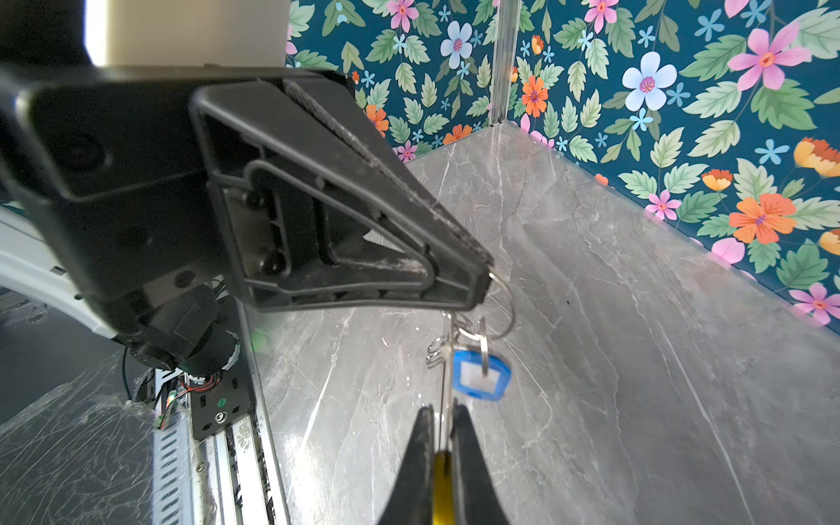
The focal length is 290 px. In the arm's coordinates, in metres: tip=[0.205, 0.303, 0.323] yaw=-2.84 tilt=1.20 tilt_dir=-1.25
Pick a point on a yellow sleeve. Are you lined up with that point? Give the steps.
Yellow sleeve: at (442, 481)
Going straight down, the gripper lands at: (453, 501)
Error right in the image ≈ 0.003 m
Error up in the image ≈ -0.018 m, after correcting for the viewing angle (in raw pixels, the point is above the landing spot)
Image right, in the arm's axes = (cos(yaw), sin(yaw)) = (cos(-2.84), sin(-2.84)) = (-0.955, -0.297)
Image up, in the arm's axes = (-sin(yaw), cos(yaw)) = (0.297, -0.955)
Move = error right * image right + error up * image up = 0.003 * (-0.955, -0.297) + (-0.018) * (0.297, -0.955) = (-0.008, 0.016) m
Target = tip + move = (0.205, 0.303) + (-0.008, 0.016) = (0.197, 0.319) m
Length of the move = sqrt((-0.008)^2 + 0.016^2) = 0.018 m
Lined up (within 0.02 m)? 0.018 < 0.02, so yes
